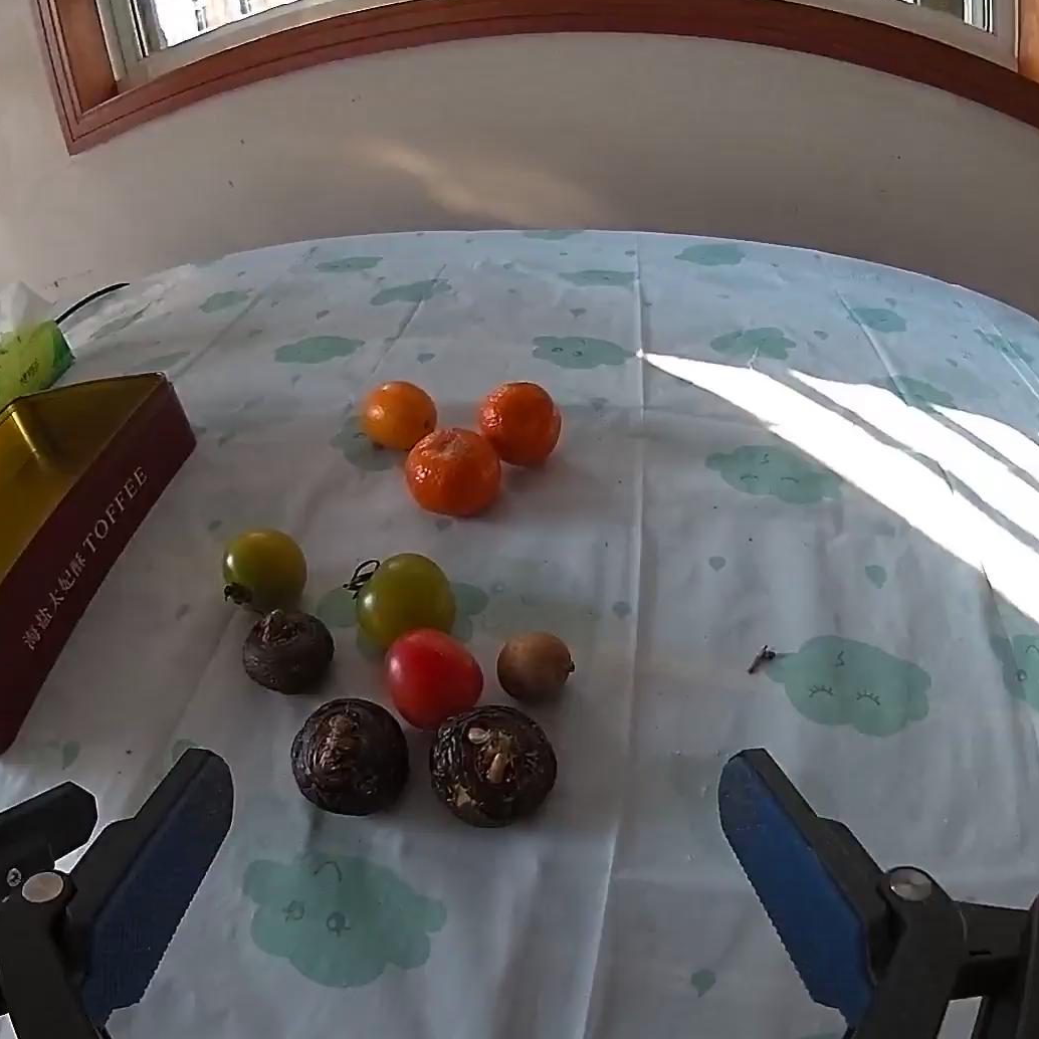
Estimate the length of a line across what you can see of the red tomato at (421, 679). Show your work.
Real size ≈ 2.9 cm
Edge pixels: (391, 697), (468, 652)
Size in pixels = √((468 - 391)² + (697 - 652)²) = 89 px
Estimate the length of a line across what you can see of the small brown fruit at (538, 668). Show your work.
Real size ≈ 2.4 cm
Edge pixels: (502, 647), (564, 684)
Size in pixels = √((564 - 502)² + (684 - 647)²) = 72 px
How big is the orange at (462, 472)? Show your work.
Real size ≈ 4.1 cm
Edge pixels: (405, 472), (499, 472)
Size in pixels = 499 - 405 = 94 px
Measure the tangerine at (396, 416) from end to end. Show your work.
Real size ≈ 3.9 cm
Edge pixels: (362, 416), (436, 416)
Size in pixels = 436 - 362 = 74 px
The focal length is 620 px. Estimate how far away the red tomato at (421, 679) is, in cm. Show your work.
Depth = focal length × real size / size in pixels = 620 × 2.9 / 89 = 20.2 cm
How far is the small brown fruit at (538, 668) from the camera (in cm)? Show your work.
Depth = focal length × real size / size in pixels = 620 × 2.4 / 72 = 20.7 cm
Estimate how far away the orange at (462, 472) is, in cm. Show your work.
Depth = focal length × real size / size in pixels = 620 × 4.1 / 94 = 27.0 cm
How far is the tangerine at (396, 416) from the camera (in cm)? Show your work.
Depth = focal length × real size / size in pixels = 620 × 3.9 / 74 = 32.7 cm
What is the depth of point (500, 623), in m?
0.239
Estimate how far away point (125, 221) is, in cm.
81.4
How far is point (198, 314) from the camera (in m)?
0.513
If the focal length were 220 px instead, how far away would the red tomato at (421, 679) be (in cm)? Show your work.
Depth = focal length × real size / size in pixels = 220 × 2.9 / 89 = 7.2 cm
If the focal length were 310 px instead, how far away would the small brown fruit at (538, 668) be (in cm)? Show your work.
Depth = focal length × real size / size in pixels = 310 × 2.4 / 72 = 10.3 cm
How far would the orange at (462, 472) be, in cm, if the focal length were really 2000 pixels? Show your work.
Depth = focal length × real size / size in pixels = 2000 × 4.1 / 94 = 87.2 cm
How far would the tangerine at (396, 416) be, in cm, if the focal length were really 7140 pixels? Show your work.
Depth = focal length × real size / size in pixels = 7140 × 3.9 / 74 = 376.3 cm
